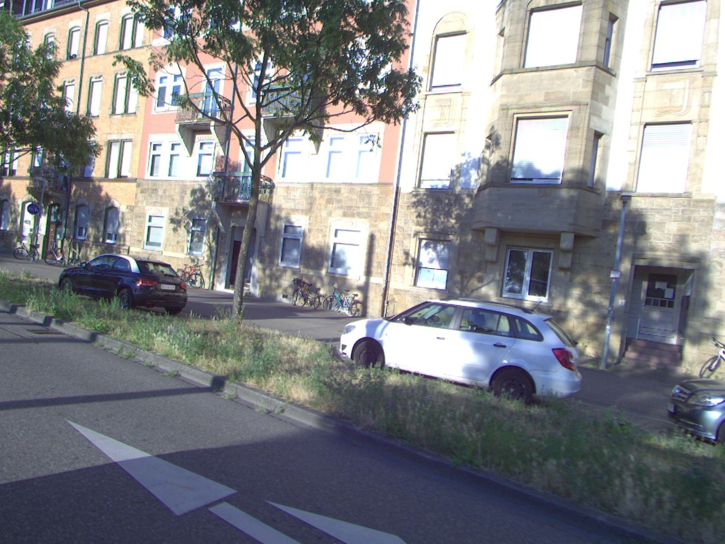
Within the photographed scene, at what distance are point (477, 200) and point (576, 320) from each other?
494cm

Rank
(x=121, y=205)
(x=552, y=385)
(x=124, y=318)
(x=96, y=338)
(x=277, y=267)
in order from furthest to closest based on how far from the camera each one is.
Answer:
(x=121, y=205) > (x=277, y=267) > (x=124, y=318) > (x=96, y=338) > (x=552, y=385)

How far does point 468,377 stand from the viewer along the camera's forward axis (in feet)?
23.3

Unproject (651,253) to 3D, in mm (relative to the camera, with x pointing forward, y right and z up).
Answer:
(13472, 8561, 511)

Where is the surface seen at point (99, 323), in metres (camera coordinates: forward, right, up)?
(8.19, -4.90, -0.92)

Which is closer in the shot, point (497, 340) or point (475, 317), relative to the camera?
point (497, 340)

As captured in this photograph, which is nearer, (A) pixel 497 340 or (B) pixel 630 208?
(A) pixel 497 340

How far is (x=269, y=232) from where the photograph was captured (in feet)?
64.9

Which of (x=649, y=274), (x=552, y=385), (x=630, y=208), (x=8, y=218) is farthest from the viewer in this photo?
(x=8, y=218)

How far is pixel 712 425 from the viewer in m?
5.83

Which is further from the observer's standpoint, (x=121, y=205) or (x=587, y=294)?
(x=121, y=205)

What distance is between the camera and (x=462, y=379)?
7158mm

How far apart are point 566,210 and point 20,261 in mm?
27776

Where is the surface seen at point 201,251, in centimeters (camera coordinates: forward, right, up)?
(2145, -776, 93)

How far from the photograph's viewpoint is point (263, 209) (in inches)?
772

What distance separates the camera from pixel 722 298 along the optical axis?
1267cm

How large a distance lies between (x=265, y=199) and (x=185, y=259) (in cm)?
555

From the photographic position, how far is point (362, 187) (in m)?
17.9

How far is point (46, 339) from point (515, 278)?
710 inches

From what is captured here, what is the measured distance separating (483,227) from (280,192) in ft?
30.0

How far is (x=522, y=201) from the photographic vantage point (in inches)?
560

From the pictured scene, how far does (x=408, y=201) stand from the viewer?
16977mm

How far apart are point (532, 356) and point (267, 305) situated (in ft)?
42.1
